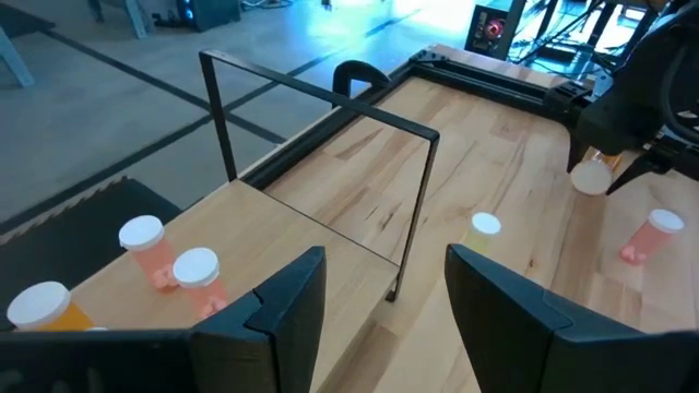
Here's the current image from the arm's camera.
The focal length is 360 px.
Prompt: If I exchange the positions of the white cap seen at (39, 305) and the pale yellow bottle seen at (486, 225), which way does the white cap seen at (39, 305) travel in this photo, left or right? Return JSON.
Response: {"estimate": "right"}

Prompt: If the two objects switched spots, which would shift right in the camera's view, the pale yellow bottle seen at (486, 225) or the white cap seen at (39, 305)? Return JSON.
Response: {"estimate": "the white cap"}

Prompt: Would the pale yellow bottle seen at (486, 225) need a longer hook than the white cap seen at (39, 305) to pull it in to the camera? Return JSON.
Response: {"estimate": "yes"}

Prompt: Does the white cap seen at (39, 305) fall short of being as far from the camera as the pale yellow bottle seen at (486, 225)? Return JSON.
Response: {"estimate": "yes"}

